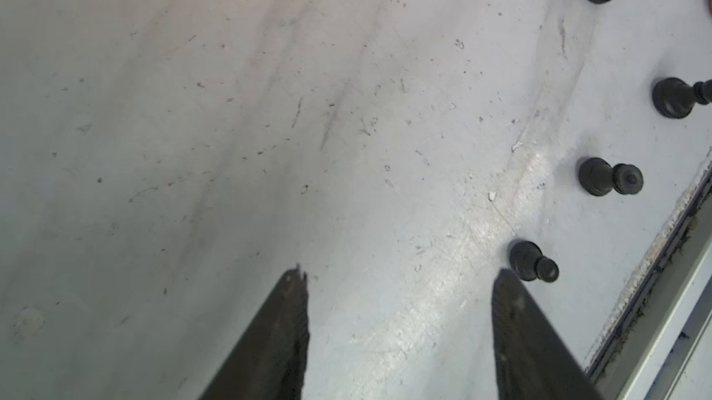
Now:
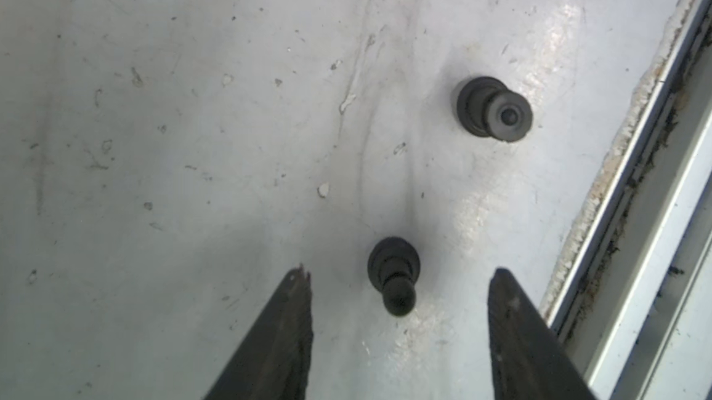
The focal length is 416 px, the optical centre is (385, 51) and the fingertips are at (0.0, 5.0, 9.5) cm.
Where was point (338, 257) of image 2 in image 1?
[491, 242]
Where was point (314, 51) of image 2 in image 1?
[505, 108]
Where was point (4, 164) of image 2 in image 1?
[310, 110]
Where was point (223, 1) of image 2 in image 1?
[461, 60]
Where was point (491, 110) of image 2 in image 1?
[620, 172]
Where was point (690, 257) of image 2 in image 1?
[695, 328]
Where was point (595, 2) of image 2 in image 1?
[663, 137]
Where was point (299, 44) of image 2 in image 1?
[497, 101]
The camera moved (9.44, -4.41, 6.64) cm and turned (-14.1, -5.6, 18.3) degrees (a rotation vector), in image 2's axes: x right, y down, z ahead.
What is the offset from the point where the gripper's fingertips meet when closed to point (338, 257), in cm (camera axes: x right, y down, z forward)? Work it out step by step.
In image 1: (491, 242)
Lens distortion: small
Corrected for the turn = (491, 242) rotated by (14.1, 5.6, -18.3) degrees = (564, 88)
Parallax in x = 564 - 338 = 226 px
Pixels from centre = 564 - 385 = 179 px
Depth = (focal length · move right - pixels from centre · move ahead) / parallax = (416 · 9.44 - 179 · 6.64) / 226 = (3927.04 - 1188.56) / 226 = 2738.48 / 226 = 12.1 cm
Right of the camera ≈ -1.4 cm
Down from the camera ≈ 5.6 cm
Offset = (right, down, depth) - fingertips = (-1.4, 5.6, 12.1) - (0.0, 5.0, 9.5) = (-1.4, 0.6, 2.6) cm
Between the fingers? no
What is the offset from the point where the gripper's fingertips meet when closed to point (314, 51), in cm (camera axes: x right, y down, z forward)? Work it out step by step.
In image 1: (505, 108)
Lens distortion: small
Corrected for the turn = (505, 108) rotated by (14.1, 5.6, -18.3) degrees = (547, -42)
Parallax in x = 547 - 314 = 233 px
Pixels from centre = 547 - 385 = 162 px
Depth = (focal length · move right - pixels from centre · move ahead) / parallax = (416 · 9.44 - 162 · 6.64) / 233 = (3927.04 - 1075.68) / 233 = 2851.36 / 233 = 12.2 cm
Right of the camera = (x - centre x) · depth / focal length = (314 - 385) · 12.2 / 416 = -2.1 cm
Down from the camera = (y - centre y) · depth / focal length = (51 - 51) · 12.2 / 416 = 0.0 cm
Offset = (right, down, depth) - fingertips = (-2.1, 0.0, 12.2) - (0.0, 5.0, 9.5) = (-2.1, -5.0, 2.7) cm
Between the fingers? no
